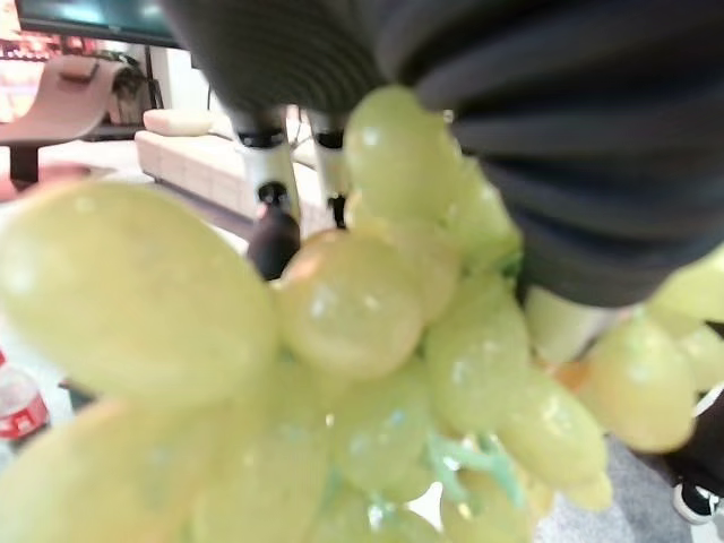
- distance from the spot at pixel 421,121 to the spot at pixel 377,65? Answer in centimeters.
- The spot at pixel 421,121 and the spot at pixel 377,65 are 1.5 centimeters apart.
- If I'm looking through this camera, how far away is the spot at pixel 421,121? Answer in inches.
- The spot at pixel 421,121 sits 2.9 inches from the camera.
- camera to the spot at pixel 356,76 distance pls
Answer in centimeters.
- Measured from the camera, the spot at pixel 356,76 is 7.2 centimeters away.
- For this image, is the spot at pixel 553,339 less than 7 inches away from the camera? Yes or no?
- Yes
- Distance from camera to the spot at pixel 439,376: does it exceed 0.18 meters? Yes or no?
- No
